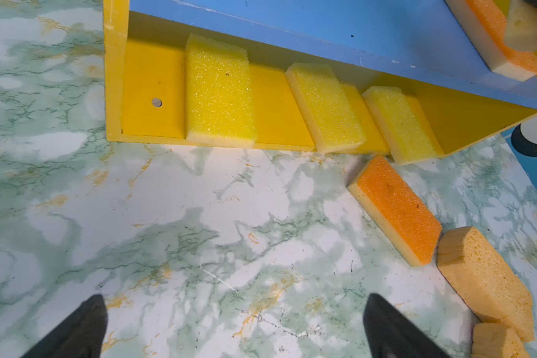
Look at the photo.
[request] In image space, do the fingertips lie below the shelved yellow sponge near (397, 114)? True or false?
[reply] true
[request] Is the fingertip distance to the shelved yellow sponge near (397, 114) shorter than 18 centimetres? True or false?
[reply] false
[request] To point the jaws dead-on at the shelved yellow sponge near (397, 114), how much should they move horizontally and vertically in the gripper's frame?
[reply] right: 24.7 centimetres; down: 3.5 centimetres
